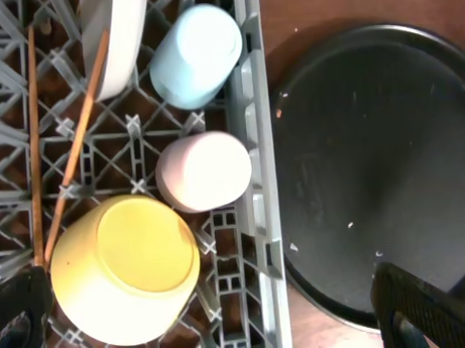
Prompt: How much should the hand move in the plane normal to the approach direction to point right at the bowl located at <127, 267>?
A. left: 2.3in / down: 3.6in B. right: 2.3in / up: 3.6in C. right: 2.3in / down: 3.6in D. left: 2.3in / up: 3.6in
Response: A. left: 2.3in / down: 3.6in

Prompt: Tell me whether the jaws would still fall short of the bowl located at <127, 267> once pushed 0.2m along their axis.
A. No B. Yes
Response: A. No

